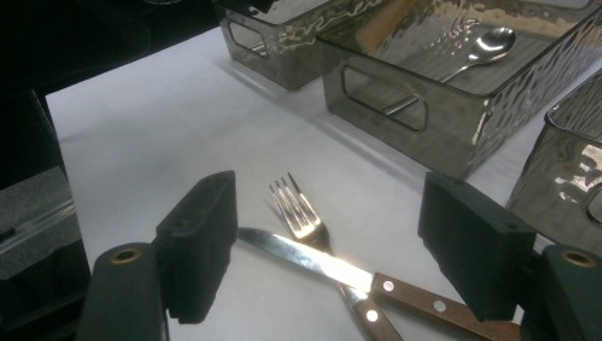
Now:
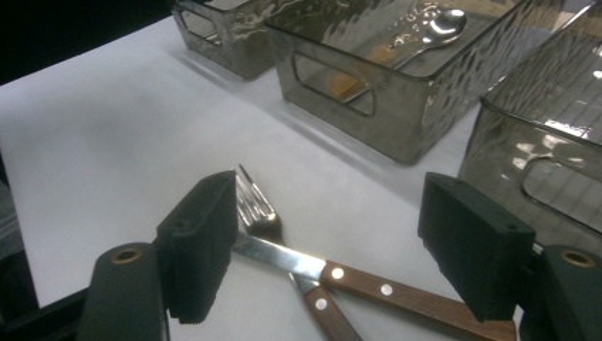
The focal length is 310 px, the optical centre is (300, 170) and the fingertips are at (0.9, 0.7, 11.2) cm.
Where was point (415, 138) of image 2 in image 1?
[465, 154]
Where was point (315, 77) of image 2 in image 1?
[359, 90]
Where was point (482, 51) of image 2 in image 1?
[540, 70]
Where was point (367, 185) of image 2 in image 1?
[413, 199]
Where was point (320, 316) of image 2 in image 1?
[370, 327]
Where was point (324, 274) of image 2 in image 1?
[374, 287]
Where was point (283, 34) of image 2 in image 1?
[332, 47]
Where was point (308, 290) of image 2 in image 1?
[358, 301]
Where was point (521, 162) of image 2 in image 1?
[585, 184]
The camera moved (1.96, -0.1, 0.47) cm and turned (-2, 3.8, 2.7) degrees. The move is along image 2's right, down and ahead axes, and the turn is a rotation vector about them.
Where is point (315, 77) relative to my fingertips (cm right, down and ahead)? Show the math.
Same point in image 1: (359, 90)
Lens distortion: small
Without the rotation = (359, 90) rotated by (2, -3.8, -2.7) degrees = (334, 77)
Disparity in x = 334 - 315 = 19 px
Pixels from centre = 334 - 300 = 34 px
Depth = (focal length * move right - pixels from centre * move ahead) / disparity = (310 * 1.96 - 34 * 0.47) / 19 = (607.6 - 15.98) / 19 = 591.62 / 19 = 31.1 cm
Right of the camera = (x - centre x) * depth / focal length = (315 - 300) * 31.1 / 310 = 1.5 cm
Down from the camera = (y - centre y) * depth / focal length = (77 - 170) * 31.1 / 310 = -9.3 cm
Offset = (right, down, depth) - fingertips = (1.5, -9.3, 31.1) - (0.9, 0.7, 11.2) = (0.6, -10.0, 19.9) cm
Between the fingers? no
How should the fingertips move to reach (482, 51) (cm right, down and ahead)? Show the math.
Same point in image 1: (540, 70)
Lens distortion: small
Without the rotation = (540, 70) rotated by (2, -3.8, -2.7) degrees = (506, 53)
Disparity in x = 506 - 482 = 24 px
Pixels from centre = 506 - 300 = 206 px
Depth = (focal length * move right - pixels from centre * move ahead) / disparity = (310 * 1.96 - 206 * 0.47) / 24 = (607.6 - 96.82) / 24 = 510.78 / 24 = 21.3 cm
Right of the camera ~ 12.6 cm
Down from the camera ~ -8.3 cm
Offset = (right, down, depth) - fingertips = (12.6, -8.3, 21.3) - (0.9, 0.7, 11.2) = (11.7, -9.0, 10.1) cm
Between the fingers? no
